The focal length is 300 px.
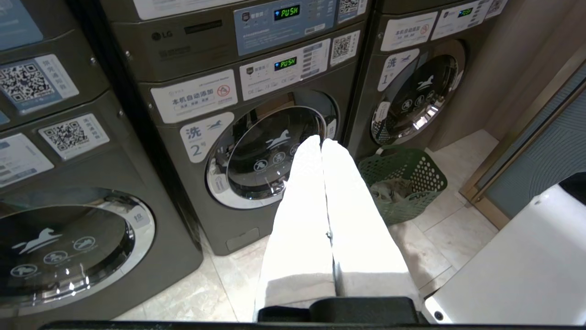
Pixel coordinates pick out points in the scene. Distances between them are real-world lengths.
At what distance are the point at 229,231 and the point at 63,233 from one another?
60.0 centimetres

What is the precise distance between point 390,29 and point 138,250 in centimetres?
110.9

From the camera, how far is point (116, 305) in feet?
3.920

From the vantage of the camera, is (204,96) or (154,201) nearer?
(204,96)

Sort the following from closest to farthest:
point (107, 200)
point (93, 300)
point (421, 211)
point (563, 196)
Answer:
1. point (563, 196)
2. point (107, 200)
3. point (93, 300)
4. point (421, 211)

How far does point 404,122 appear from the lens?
1.416 metres

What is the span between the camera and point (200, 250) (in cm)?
132.5

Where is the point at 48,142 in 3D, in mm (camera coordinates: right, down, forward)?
(-507, -51, 619)

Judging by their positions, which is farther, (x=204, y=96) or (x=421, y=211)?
(x=421, y=211)

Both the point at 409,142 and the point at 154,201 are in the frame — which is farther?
the point at 409,142

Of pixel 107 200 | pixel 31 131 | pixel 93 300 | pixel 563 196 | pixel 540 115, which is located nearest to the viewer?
pixel 563 196

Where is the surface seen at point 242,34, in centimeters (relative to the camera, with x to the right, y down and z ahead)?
(-11.3, -30.0, 67.8)

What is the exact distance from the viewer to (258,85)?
2.660 feet

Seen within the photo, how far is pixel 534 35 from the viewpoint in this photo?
57.55 inches

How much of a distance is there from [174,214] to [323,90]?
66.0 cm

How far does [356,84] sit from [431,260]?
94.4cm

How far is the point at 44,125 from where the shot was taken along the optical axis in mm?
593

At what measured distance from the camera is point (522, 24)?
1.334 meters

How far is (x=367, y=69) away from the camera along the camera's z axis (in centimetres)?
104.6

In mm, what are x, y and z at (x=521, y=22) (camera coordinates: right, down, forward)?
(1008, -641, 1319)

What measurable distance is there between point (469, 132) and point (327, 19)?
5.376 ft

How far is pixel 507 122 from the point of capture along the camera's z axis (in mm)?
1907

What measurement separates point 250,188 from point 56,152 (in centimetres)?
63.3
